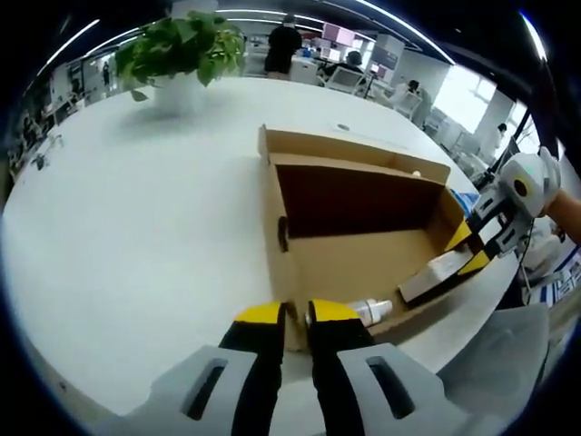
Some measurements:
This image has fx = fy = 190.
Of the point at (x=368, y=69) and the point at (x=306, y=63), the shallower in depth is the point at (x=306, y=63).
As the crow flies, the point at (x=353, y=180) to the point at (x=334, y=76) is 101.5 in.
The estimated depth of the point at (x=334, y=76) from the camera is 79.1 in.
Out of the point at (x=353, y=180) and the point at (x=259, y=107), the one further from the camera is the point at (x=259, y=107).
